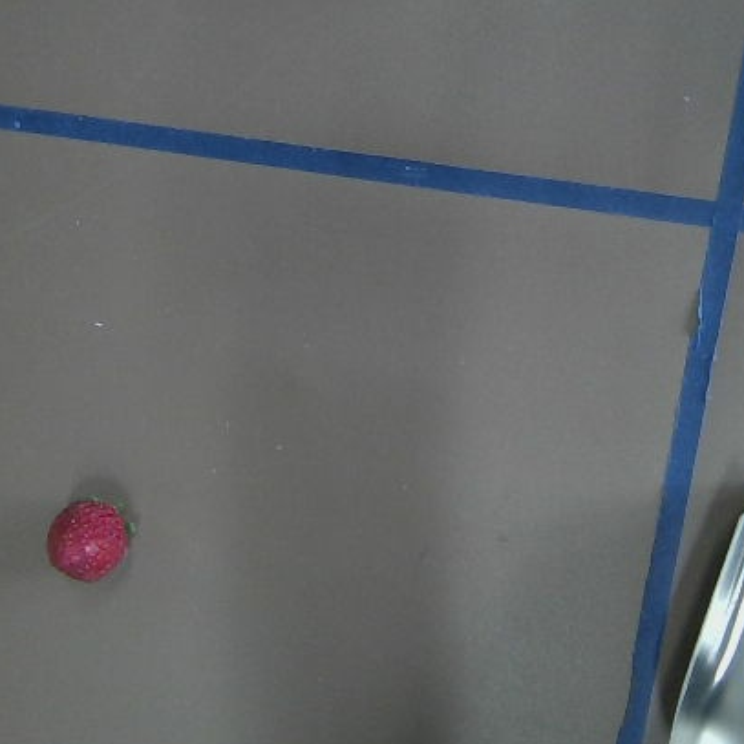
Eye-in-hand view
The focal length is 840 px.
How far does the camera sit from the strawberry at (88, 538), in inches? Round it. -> About 13 inches.
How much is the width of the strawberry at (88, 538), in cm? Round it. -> Around 3 centimetres, I'd say.
